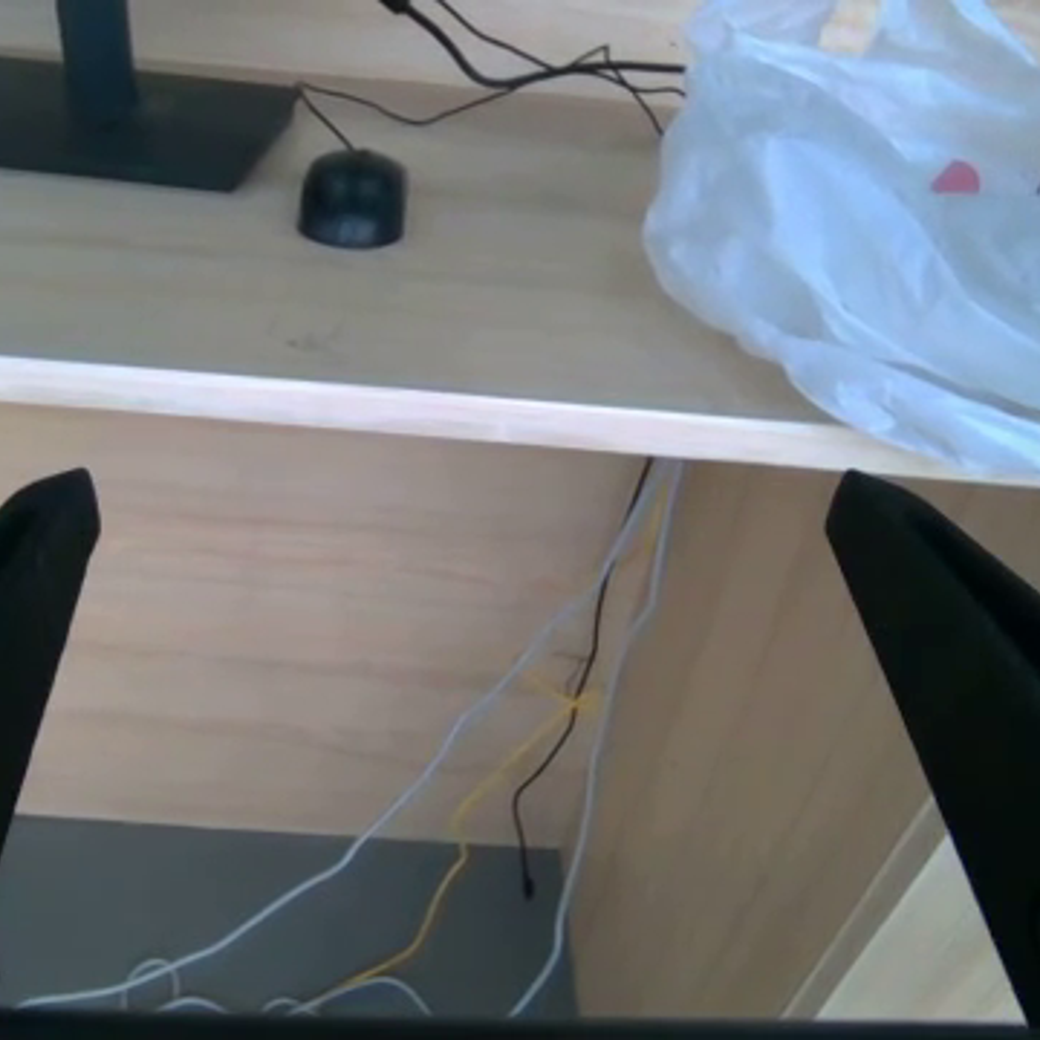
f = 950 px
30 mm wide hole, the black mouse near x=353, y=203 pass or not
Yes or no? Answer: No.
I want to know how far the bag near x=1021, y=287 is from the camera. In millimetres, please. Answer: Roughly 276 mm.
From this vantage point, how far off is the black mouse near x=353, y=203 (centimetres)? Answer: Roughly 44.1 cm.
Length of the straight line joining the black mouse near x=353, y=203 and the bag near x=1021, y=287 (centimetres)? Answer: Roughly 27.4 cm.
